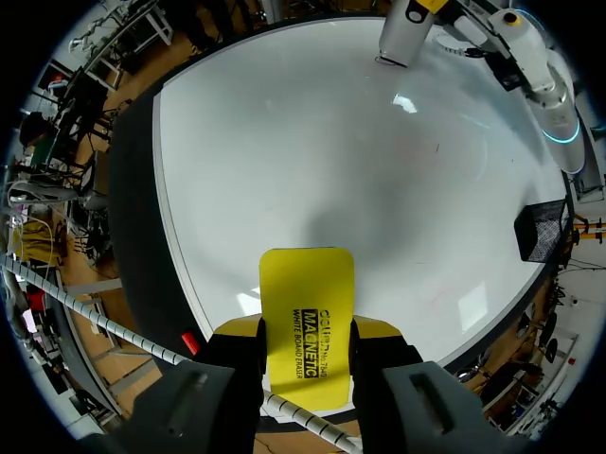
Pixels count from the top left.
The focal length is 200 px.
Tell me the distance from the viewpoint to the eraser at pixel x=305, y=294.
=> 97 millimetres.
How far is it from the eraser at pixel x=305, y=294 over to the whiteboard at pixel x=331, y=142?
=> 161 millimetres.
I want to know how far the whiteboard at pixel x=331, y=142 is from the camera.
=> 195 millimetres.
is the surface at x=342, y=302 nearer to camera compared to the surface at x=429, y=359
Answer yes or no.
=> Yes.
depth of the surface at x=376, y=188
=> 190 millimetres.
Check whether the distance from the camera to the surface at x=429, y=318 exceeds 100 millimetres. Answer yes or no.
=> Yes.
